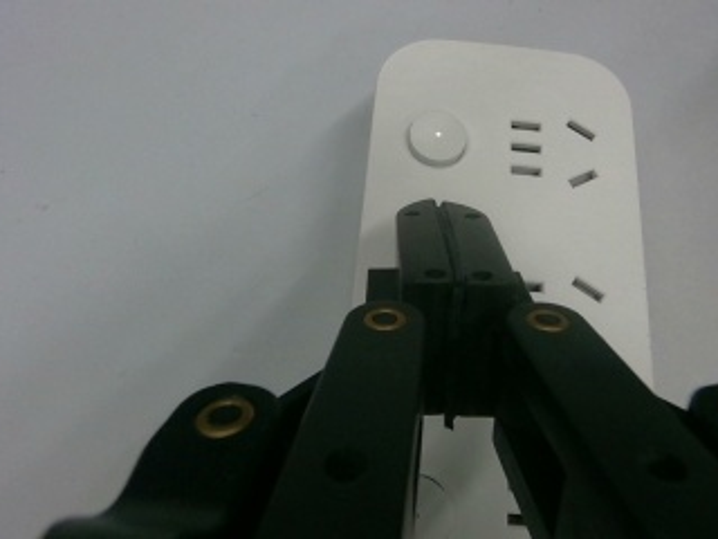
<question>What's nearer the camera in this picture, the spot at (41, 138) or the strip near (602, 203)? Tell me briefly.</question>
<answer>The strip near (602, 203) is in front.</answer>
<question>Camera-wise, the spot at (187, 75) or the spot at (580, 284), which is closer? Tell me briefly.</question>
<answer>That would be the spot at (580, 284).</answer>
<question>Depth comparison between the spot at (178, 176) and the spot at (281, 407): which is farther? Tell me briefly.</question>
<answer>The spot at (178, 176), I'd say.</answer>
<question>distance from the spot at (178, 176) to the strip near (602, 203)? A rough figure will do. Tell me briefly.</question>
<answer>It's about 122 millimeters.</answer>
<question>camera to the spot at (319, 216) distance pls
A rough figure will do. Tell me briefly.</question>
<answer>It's 148 millimeters away.</answer>
